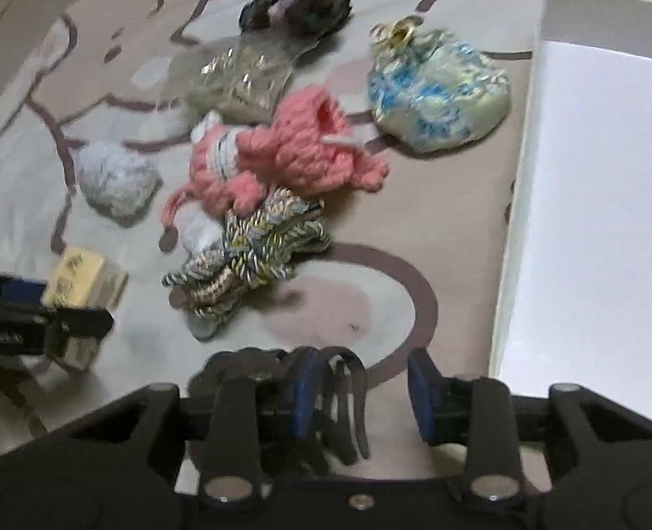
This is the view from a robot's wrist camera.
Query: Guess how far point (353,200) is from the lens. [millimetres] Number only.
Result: 267
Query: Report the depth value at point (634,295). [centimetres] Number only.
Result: 19.9
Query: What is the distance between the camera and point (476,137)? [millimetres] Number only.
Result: 255
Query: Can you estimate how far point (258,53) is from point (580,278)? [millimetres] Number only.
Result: 262
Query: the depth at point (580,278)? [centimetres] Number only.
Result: 21.3
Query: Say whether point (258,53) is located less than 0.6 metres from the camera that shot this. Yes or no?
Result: Yes
